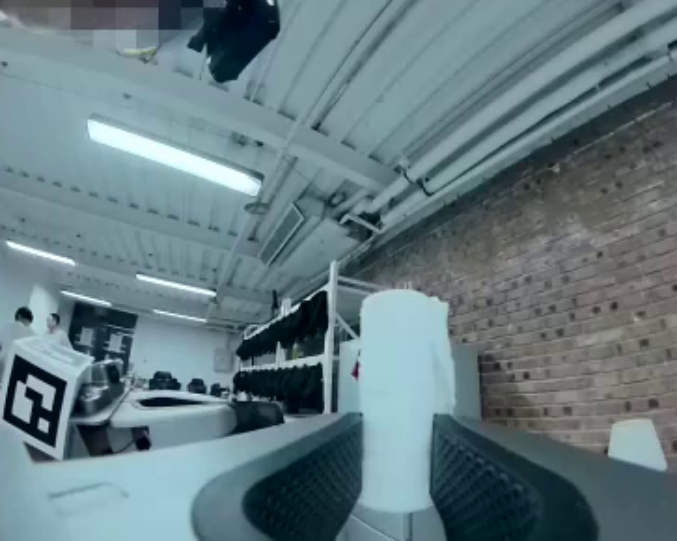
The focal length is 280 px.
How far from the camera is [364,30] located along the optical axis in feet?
3.90

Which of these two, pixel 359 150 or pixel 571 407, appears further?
pixel 359 150

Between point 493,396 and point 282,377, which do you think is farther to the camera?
point 282,377

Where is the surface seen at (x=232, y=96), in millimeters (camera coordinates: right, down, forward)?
(-693, -1069, 1610)

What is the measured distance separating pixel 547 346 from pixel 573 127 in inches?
45.13

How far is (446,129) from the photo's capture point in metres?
1.63

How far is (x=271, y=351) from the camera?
2.63 meters

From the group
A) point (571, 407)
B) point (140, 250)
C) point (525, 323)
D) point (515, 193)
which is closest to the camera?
point (571, 407)

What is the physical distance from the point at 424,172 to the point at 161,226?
3041 mm

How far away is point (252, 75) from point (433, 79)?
1058mm

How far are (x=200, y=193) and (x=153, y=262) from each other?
260.8cm

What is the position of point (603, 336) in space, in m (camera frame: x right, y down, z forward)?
(1.033, 0.265, 0.795)

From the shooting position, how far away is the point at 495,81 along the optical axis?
1.27 metres

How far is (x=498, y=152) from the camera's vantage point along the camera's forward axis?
129.3 cm

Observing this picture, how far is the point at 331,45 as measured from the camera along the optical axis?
1.30 metres

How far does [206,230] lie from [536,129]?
3.45 metres

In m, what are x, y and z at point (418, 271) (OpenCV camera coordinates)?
(0.582, 0.006, 1.998)

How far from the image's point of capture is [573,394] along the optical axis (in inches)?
33.34

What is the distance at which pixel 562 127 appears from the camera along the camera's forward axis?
1092 mm

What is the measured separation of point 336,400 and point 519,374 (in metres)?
0.94

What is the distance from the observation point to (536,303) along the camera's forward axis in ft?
3.66

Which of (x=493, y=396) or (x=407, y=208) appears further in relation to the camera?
(x=407, y=208)

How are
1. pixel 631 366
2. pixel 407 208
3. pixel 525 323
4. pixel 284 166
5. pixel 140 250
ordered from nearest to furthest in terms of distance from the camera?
pixel 631 366, pixel 525 323, pixel 407 208, pixel 284 166, pixel 140 250
